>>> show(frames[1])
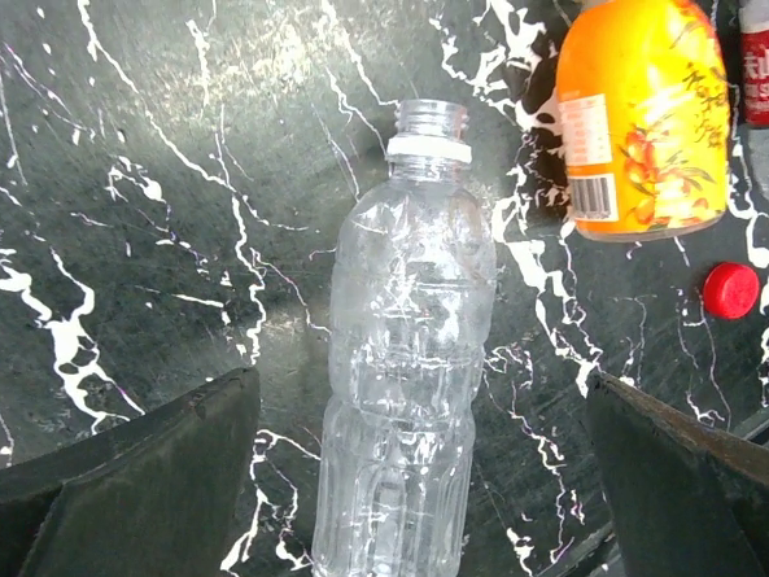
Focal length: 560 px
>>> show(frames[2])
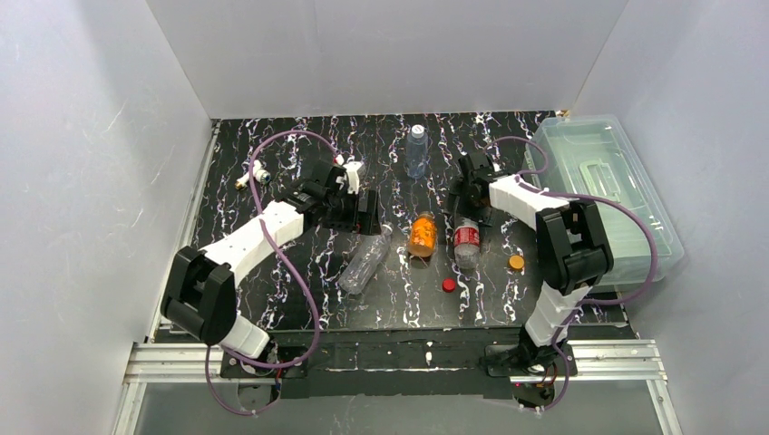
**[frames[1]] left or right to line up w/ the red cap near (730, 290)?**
It's right for the red cap near (730, 290).

